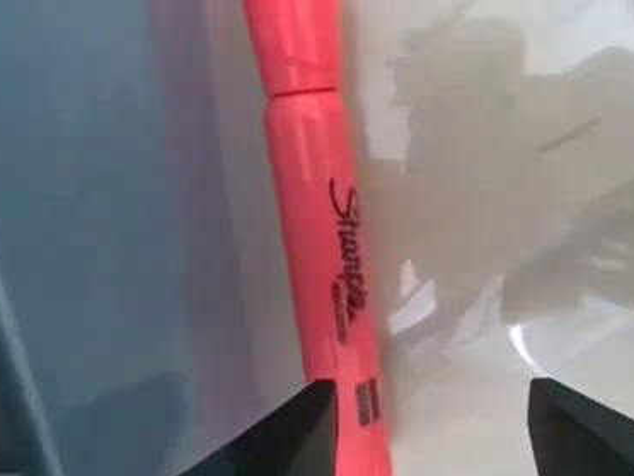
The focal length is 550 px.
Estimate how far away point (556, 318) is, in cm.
13.5
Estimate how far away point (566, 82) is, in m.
0.115
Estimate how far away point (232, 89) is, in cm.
12.0
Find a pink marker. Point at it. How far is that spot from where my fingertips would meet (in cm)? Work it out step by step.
Where the fingertips would meet: pixel (439, 409), depth: about 11.0 cm
Pink marker: pixel (324, 239), depth: about 11.0 cm
Forward = object depth - fingertip depth = 11.0 - 11.0 = 0.0 cm
Right of the fingertips: about -2.3 cm
Down from the fingertips: about -3.4 cm
Straight-line distance = sqrt(forward^2 + right^2 + down^2) = sqrt(0.0^2 + (-2.3)^2 + (-3.4)^2) = 4.1 cm
